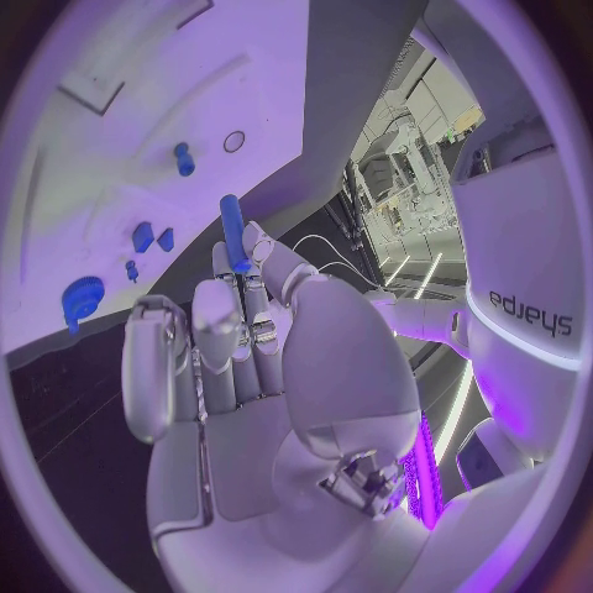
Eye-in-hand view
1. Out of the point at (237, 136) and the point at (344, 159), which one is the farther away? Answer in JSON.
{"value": "point at (344, 159)"}
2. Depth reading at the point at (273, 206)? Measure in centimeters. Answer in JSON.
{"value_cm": 36.3}
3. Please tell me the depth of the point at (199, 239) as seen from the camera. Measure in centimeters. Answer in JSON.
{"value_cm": 25.5}
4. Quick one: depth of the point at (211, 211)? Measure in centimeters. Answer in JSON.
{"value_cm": 21.6}
